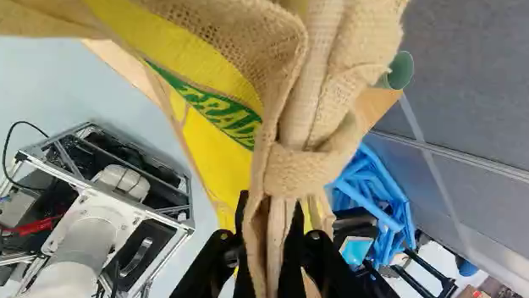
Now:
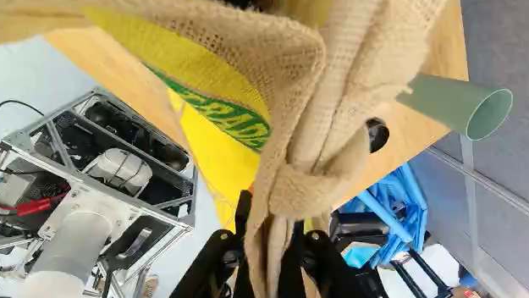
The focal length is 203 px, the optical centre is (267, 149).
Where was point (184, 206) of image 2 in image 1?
[183, 214]
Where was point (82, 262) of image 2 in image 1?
[93, 257]
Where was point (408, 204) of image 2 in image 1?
[391, 201]
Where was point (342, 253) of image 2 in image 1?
[340, 251]
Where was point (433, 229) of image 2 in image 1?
[421, 223]
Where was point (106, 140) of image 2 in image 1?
[105, 160]
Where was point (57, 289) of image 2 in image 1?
[72, 277]
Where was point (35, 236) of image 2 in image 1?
[38, 253]
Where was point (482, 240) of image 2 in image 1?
[459, 213]
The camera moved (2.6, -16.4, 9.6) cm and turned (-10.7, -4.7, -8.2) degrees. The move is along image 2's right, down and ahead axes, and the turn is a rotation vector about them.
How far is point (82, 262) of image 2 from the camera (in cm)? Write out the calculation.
Same point in image 1: (93, 257)
Lens distortion: small
Corrected for the turn = (93, 257) rotated by (10.7, 4.7, 8.2) degrees = (120, 187)
Shift in y = 187 - 262 = -75 px
Pixels from centre = 187 - 149 = 38 px
Depth = (focal length * move down - pixels from centre * move ahead) / shift = (203 * (-16.4) - 38 * 9.6) / (-75) = (-3329.2 - 364.8) / (-75) = -3694 / (-75) = 49.3 cm
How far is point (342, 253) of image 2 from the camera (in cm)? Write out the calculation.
Same point in image 1: (340, 251)
Lens distortion: small
Corrected for the turn = (340, 251) rotated by (10.7, 4.7, 8.2) degrees = (341, 219)
Shift in y = 219 - 253 = -34 px
Pixels from centre = 219 - 149 = 70 px
Depth = (focal length * move down - pixels from centre * move ahead) / shift = (203 * (-16.4) - 70 * 9.6) / (-34) = (-3329.2 - 672) / (-34) = -4001.2 / (-34) = 117.7 cm
